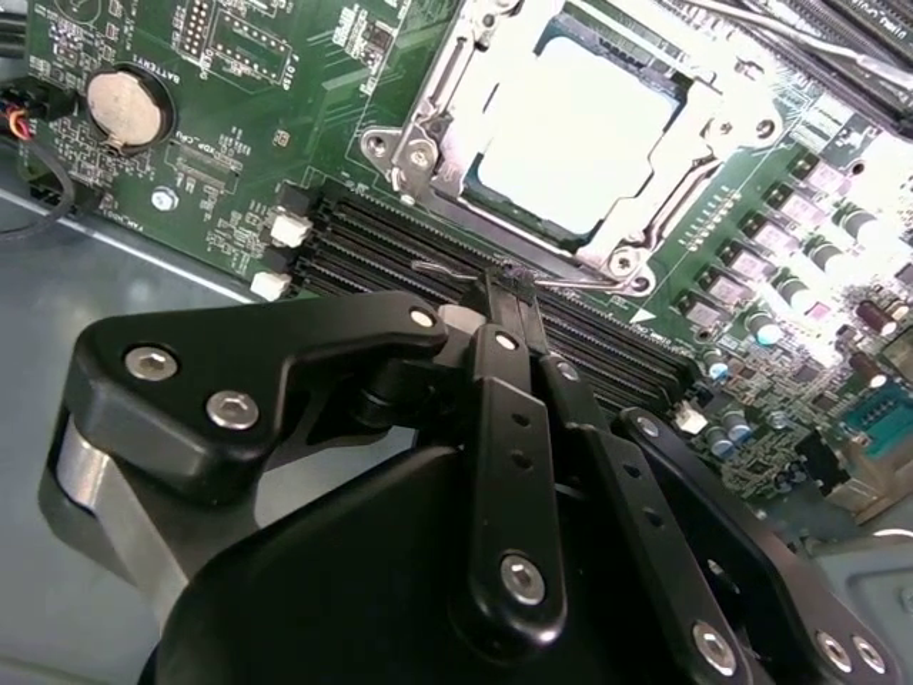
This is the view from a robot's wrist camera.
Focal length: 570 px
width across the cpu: 4 cm
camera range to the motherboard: 16 cm
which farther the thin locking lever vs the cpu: the thin locking lever
